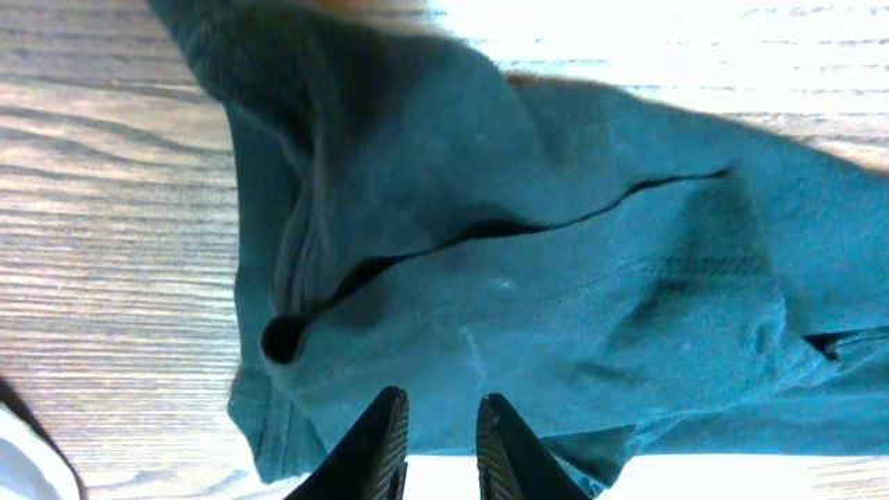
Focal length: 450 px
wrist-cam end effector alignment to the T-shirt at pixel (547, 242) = right: 1.2 inches, up: 0.7 inches
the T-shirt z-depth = 5.0 inches
